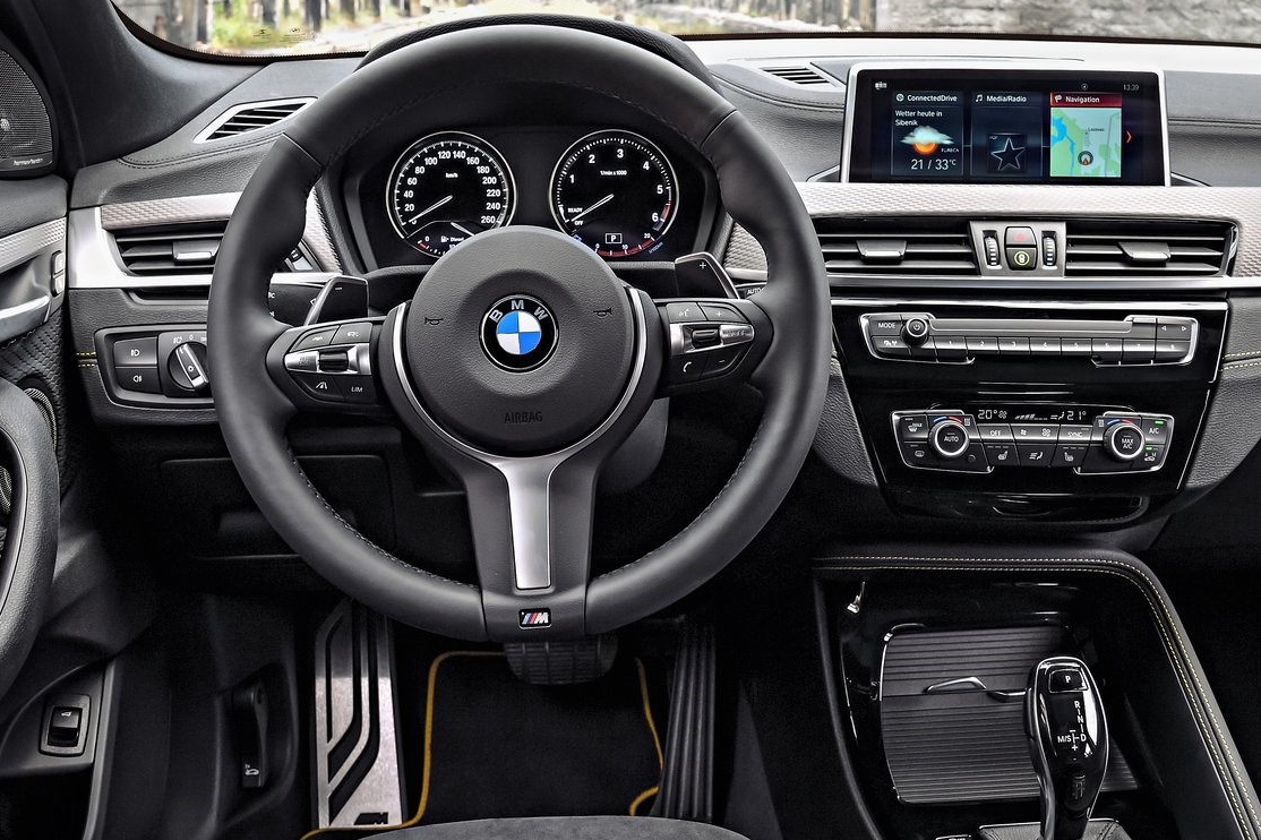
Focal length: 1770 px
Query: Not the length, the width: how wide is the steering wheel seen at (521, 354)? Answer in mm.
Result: 355 millimeters
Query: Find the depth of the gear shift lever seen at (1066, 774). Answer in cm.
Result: 119.3 centimeters
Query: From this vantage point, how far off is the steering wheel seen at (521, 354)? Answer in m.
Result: 1.005 meters
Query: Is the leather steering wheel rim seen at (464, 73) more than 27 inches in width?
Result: no
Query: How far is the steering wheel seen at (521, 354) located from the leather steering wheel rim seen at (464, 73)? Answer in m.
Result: 0.168 meters
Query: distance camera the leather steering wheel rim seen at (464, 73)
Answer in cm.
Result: 102.0 centimeters
